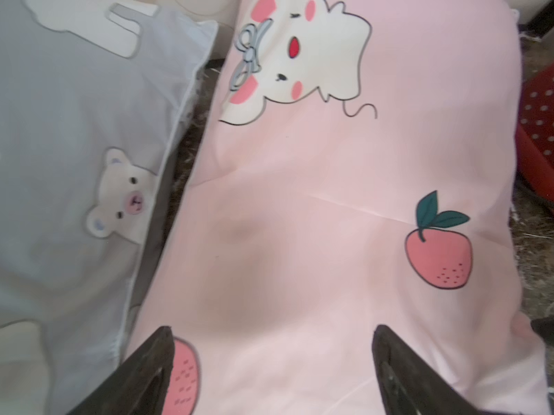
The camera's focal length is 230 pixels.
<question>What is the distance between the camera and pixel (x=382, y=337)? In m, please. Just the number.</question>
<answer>0.088</answer>
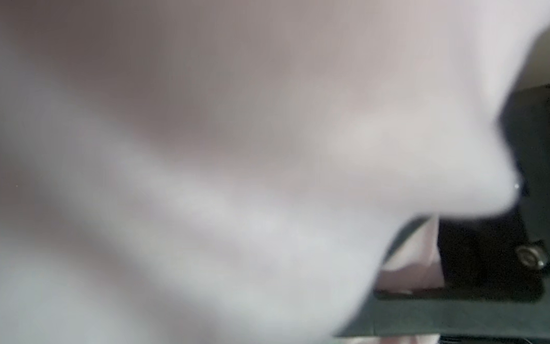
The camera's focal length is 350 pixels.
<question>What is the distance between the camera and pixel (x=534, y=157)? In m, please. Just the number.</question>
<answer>0.099</answer>
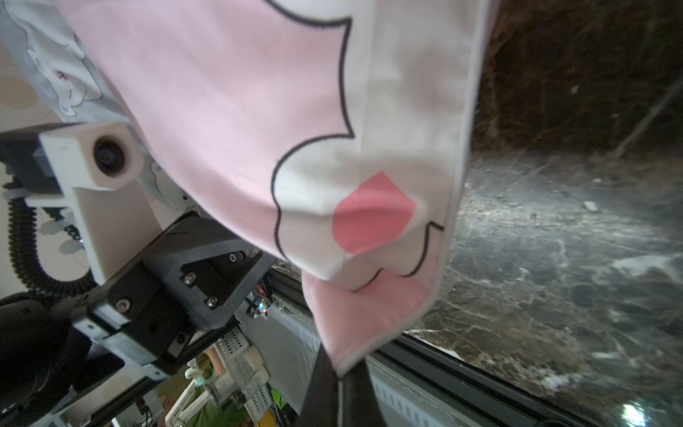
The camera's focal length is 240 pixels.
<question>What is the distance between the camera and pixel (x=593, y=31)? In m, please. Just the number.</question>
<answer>0.093</answer>
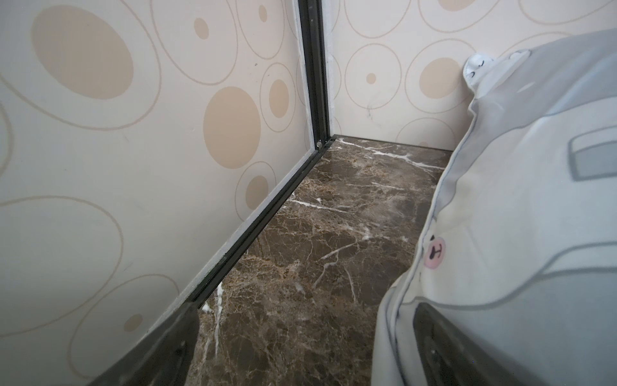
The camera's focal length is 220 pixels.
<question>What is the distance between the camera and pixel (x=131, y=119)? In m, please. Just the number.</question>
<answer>0.205</answer>
